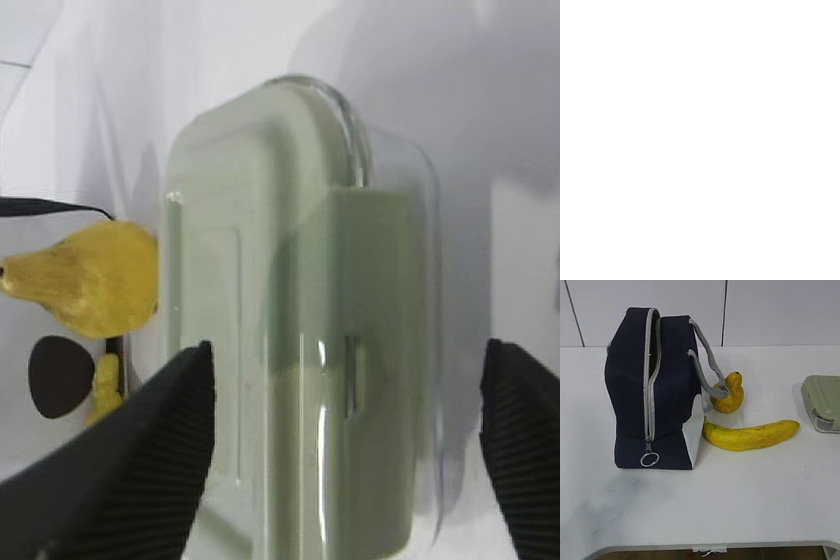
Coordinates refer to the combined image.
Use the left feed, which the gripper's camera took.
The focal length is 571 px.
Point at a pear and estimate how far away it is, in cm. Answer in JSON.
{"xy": [85, 281], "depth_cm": 31.7}
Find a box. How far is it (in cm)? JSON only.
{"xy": [314, 351], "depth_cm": 13.1}
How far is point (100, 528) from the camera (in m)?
0.067
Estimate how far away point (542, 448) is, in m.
0.087
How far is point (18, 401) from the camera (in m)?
0.361
